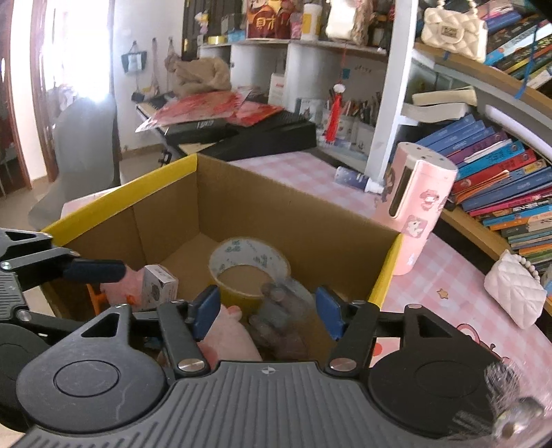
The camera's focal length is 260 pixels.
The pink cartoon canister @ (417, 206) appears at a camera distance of 0.25 metres.
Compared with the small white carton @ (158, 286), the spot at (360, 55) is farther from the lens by 0.45 metres.
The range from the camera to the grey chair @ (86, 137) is 0.89 metres.
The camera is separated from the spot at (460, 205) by 0.42 metres.
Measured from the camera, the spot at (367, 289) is 0.23 metres away.
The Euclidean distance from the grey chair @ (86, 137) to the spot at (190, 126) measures 0.71 metres.
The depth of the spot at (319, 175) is 0.53 metres.
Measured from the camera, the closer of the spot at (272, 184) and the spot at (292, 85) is the spot at (272, 184).
